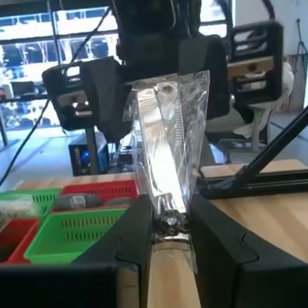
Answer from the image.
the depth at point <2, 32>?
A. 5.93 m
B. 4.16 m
B. 4.16 m
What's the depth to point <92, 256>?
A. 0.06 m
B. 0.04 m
A. 0.06 m
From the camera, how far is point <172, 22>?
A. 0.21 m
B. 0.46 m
A. 0.21 m
